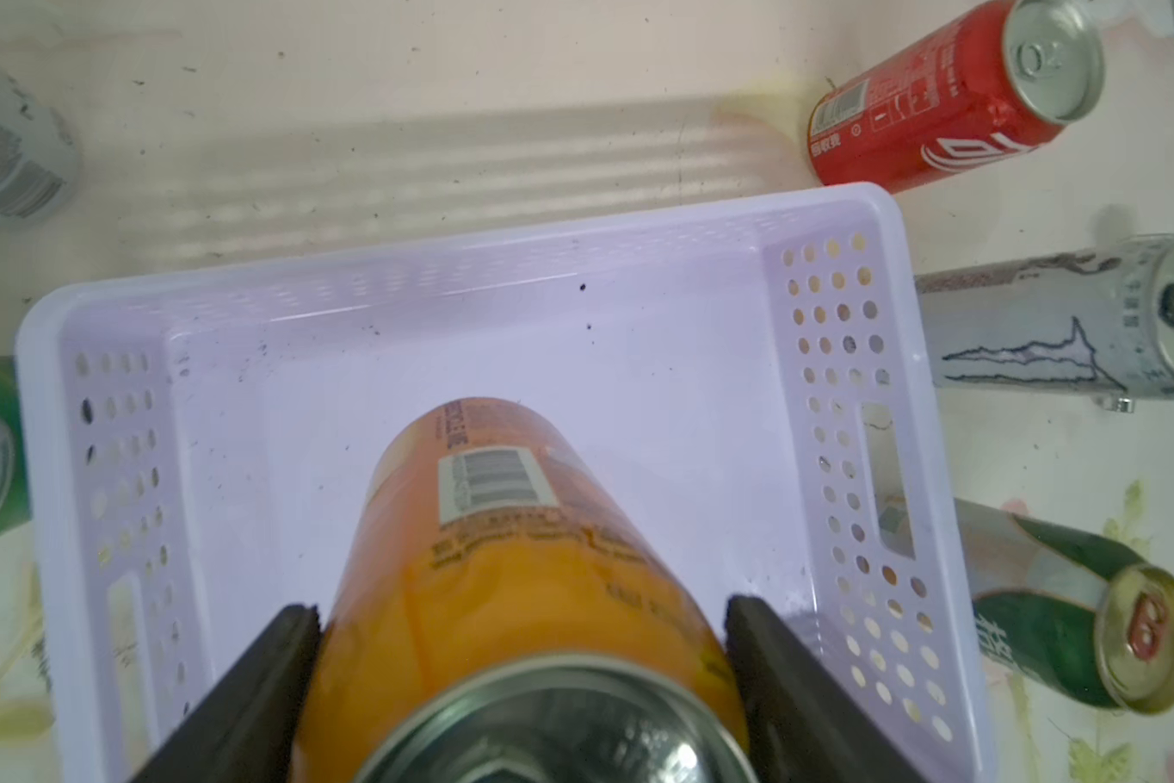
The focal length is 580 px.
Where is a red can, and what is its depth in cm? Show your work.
Pixel: (981, 92)
Edges: (921, 40), (992, 161)
Size in the image = sqrt((992 - 921)^2 + (161 - 40)^2) = 140 px
True size ≈ 6.1 cm
Depth = focal length * true size / size in the image = 580 * 6.1 / 140 = 25.3 cm
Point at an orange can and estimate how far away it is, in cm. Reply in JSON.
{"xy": [522, 674], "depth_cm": 6.2}
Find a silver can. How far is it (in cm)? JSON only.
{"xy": [1130, 322], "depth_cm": 20.8}
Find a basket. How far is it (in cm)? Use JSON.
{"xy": [706, 336], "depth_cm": 32.1}
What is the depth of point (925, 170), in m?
0.287
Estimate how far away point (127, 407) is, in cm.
22.6
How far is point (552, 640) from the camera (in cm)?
6.4
